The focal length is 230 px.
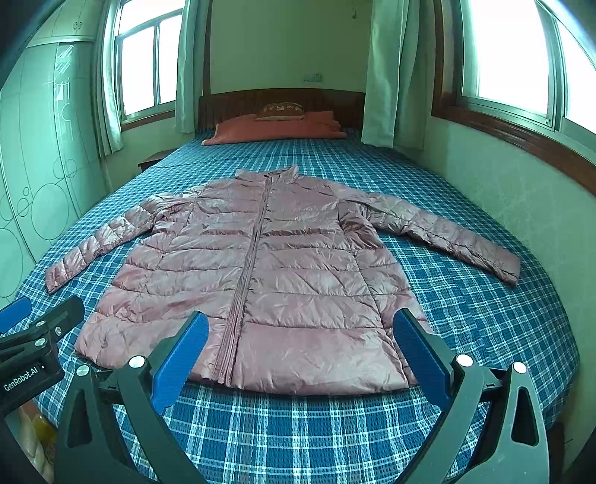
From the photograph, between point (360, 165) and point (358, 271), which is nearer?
point (358, 271)

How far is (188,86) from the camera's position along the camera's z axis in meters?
1.39

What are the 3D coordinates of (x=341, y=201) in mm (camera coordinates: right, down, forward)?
(94, -117, 537)

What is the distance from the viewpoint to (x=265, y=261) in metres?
0.35

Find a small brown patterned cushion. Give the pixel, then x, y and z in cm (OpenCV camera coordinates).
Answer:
(279, 111), at (-15.8, -99.7, 142.8)

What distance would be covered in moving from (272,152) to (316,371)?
1100 millimetres

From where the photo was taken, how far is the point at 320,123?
1.48 meters

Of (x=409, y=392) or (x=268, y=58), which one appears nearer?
(x=409, y=392)

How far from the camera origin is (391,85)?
79.2 centimetres

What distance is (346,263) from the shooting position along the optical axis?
36.0 cm

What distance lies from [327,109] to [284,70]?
1.780 ft

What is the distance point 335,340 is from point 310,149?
1106 mm

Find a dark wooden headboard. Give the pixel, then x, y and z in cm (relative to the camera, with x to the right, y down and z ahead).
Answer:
(320, 101), at (16.2, -128.0, 167.0)

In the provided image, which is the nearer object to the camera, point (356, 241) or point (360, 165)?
point (356, 241)

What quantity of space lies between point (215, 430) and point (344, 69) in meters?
2.32

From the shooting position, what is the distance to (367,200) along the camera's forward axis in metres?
0.53

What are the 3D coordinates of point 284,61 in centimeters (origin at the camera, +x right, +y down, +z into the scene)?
(-15.7, -165.4, 150.3)

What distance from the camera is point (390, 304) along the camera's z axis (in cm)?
28.7

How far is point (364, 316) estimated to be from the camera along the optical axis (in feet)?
0.88

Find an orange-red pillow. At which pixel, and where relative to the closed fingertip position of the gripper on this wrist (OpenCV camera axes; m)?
(279, 129), offset (-0.153, -0.871, 1.294)
